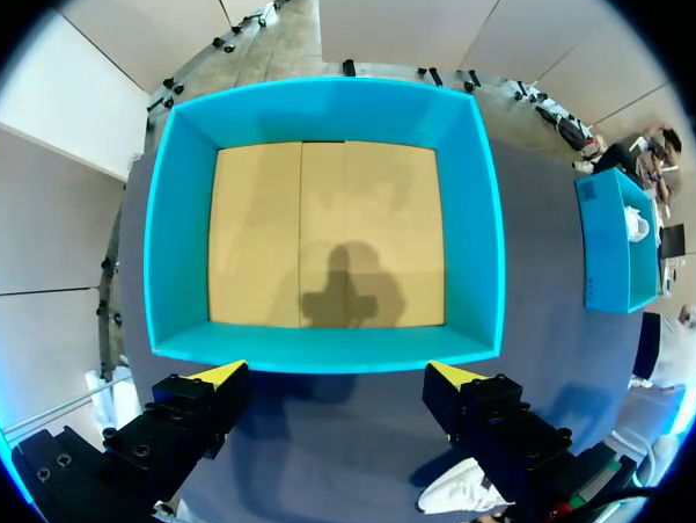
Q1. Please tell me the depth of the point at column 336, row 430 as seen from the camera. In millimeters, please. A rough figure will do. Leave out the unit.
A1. 331

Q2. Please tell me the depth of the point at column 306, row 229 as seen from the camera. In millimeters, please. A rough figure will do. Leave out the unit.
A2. 340

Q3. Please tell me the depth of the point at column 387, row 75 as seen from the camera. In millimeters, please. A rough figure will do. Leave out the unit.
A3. 1167

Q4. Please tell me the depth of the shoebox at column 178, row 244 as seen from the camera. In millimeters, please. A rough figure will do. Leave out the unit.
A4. 254

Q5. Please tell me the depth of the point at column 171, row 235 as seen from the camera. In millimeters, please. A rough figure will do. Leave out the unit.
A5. 238

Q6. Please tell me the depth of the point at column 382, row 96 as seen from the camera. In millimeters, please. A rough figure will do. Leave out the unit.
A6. 239

